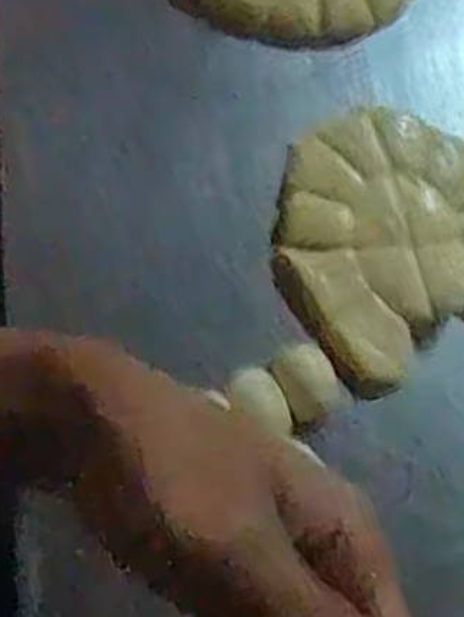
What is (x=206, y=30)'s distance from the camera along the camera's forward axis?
61.6cm

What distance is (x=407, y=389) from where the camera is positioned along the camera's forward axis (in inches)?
22.23

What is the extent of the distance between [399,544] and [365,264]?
0.166m

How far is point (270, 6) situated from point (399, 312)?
0.231 meters

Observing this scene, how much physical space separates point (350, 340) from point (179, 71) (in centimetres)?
21.8

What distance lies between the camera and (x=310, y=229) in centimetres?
57.6

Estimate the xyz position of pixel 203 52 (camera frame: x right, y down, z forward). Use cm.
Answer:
(-1.9, -17.6, 61.6)

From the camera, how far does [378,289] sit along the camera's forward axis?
56.4 cm

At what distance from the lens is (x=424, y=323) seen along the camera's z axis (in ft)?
1.862

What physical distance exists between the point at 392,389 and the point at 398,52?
238 mm

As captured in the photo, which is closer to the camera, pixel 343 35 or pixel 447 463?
pixel 447 463

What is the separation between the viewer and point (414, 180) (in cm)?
58.4

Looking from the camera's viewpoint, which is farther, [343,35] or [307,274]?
[343,35]

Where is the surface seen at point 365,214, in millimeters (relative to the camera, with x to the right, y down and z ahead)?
(84, -60, 579)

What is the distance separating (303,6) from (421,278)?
0.213m

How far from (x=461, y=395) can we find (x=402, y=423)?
0.137ft

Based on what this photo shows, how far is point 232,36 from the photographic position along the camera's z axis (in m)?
0.618

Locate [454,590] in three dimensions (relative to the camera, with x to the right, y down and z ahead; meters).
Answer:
(0.126, 0.160, 0.539)

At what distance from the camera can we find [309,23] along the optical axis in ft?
2.055

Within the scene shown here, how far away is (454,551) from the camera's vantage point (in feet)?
1.798

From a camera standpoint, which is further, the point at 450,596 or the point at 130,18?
the point at 130,18
